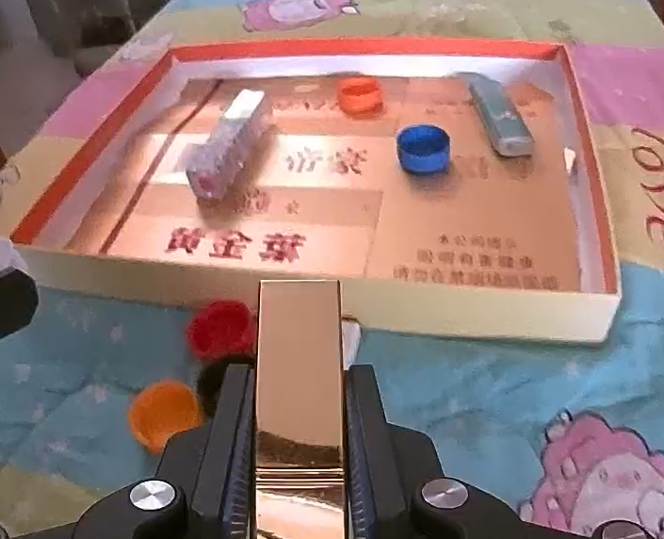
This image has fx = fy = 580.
Query: Measure the straight-line distance from the spot at pixel (137, 57) to the spot at pixel (369, 298). [cm]
Result: 39.0 cm
Query: ok so the spot at pixel (123, 132) and the spot at pixel (418, 248), which one is further away from the camera in this shot
Result: The spot at pixel (123, 132)
Query: In terms of depth, which comes first from the camera: the spot at pixel (202, 285) or the spot at pixel (597, 419)?
Result: The spot at pixel (597, 419)
Query: What is the Euclidean distance between the spot at pixel (506, 413) and the spot at pixel (418, 248) (cm)?
Result: 9.7 cm
Query: Which is nearer in depth, the spot at pixel (137, 57) or the spot at pixel (506, 413)?
Result: The spot at pixel (506, 413)
Query: From where this photo was taken, how far away is the spot at pixel (369, 298) (cm)?
Result: 23.8 cm
